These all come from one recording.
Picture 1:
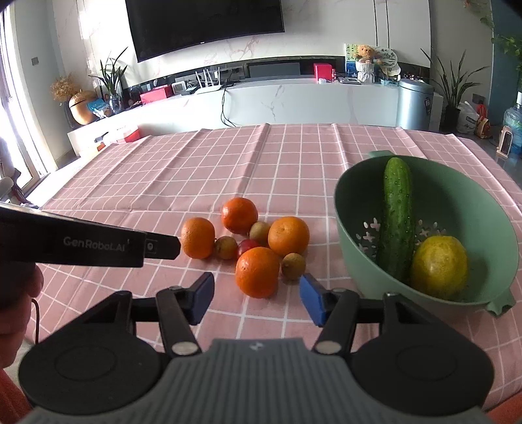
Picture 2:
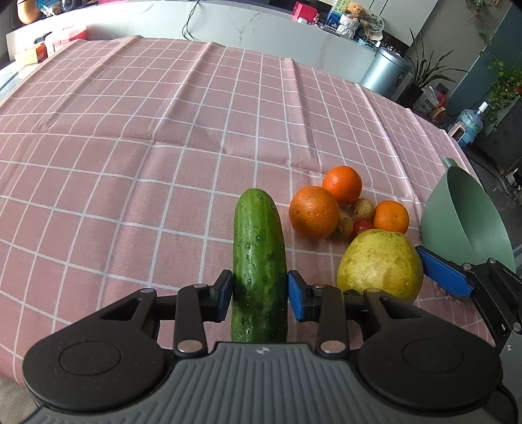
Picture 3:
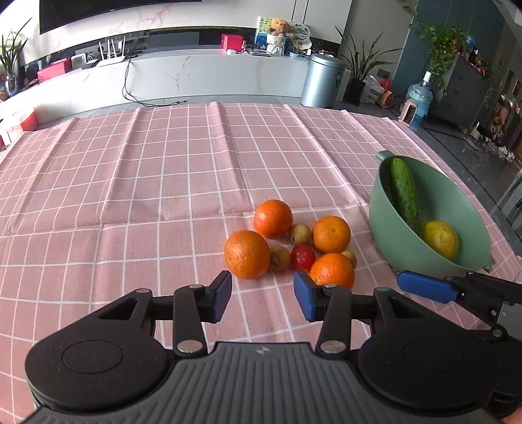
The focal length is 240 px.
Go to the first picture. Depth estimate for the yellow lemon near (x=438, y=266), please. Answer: 0.160 m
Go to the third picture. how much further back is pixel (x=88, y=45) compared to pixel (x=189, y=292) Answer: 0.962 m
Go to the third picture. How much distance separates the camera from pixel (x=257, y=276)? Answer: 0.223 m
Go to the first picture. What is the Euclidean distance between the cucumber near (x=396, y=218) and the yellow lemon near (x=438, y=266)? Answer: 0.065 m
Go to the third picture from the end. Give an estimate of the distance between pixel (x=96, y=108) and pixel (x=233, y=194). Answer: 2.227 m
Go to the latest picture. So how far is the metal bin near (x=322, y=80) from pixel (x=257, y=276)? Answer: 1.583 m
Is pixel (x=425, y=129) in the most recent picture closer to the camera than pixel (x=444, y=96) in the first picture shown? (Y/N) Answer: N
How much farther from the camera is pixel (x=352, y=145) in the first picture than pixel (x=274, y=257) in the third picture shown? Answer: 0.210 m
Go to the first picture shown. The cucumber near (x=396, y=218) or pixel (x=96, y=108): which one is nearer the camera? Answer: The cucumber near (x=396, y=218)
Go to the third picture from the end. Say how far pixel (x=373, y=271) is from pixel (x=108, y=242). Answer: 0.155 m
